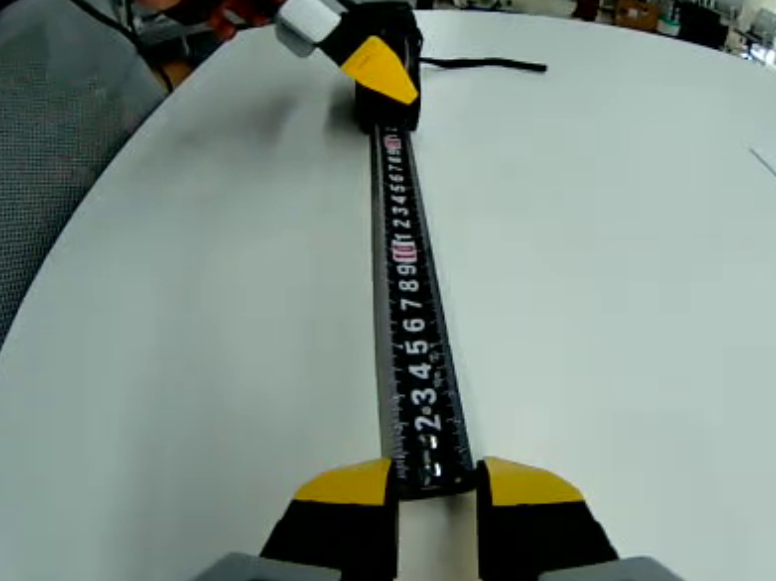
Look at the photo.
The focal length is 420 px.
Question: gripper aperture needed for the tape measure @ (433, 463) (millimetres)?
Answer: 24 mm

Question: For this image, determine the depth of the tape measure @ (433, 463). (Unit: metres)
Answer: 0.113 m

